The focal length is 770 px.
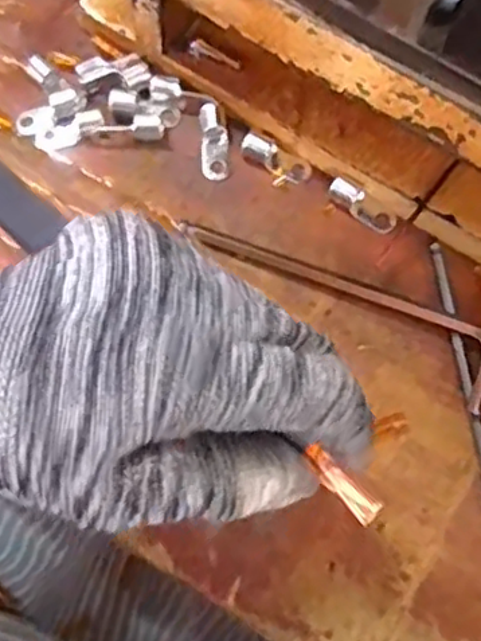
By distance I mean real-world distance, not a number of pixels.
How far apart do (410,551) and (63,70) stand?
0.832 feet

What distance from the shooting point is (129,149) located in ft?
1.133

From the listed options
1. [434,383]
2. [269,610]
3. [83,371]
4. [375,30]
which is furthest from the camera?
[434,383]

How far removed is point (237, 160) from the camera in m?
0.346

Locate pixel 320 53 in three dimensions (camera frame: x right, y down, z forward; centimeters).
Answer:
(2.8, -9.5, 27.9)

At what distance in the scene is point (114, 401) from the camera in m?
0.174

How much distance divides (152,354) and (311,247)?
17.1cm

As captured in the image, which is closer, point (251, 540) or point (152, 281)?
point (152, 281)

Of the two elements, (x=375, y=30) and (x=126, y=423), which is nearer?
(x=126, y=423)

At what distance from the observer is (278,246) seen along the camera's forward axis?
0.331 metres

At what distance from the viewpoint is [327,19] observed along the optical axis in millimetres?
267

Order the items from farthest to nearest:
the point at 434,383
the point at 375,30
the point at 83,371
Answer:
1. the point at 434,383
2. the point at 375,30
3. the point at 83,371

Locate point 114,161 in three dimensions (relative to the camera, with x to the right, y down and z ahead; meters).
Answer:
(-0.057, -0.071, 0.344)

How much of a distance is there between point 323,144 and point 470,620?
0.199 metres

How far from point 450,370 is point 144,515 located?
172 millimetres

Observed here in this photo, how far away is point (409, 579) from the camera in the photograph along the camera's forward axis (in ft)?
0.977

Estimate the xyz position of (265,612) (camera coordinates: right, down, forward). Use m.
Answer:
(0.009, 0.110, 0.288)

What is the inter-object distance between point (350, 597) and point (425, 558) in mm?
34

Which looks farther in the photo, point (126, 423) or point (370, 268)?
point (370, 268)

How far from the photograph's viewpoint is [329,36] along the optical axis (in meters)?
0.272

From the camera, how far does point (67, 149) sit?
345mm

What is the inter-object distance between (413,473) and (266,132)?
15.7 centimetres

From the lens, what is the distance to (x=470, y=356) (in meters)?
0.322
